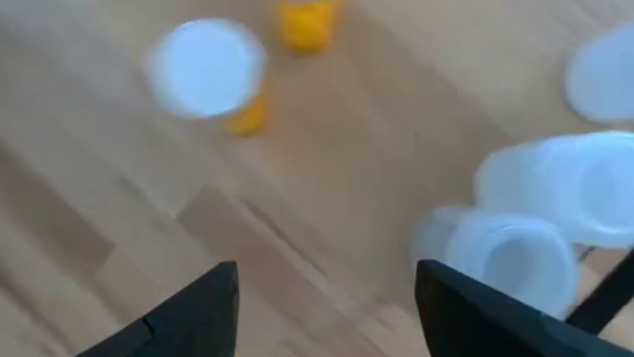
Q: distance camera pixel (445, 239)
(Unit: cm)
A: 15.1 centimeters.
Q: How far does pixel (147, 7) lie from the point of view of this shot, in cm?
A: 32.8 centimeters.
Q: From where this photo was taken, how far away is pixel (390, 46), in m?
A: 0.181 meters.
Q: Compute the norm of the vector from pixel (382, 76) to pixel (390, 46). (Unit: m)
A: 0.012 meters.
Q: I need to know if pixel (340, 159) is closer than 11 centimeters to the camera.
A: No.
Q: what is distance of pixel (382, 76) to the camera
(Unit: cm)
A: 18.0 centimeters.
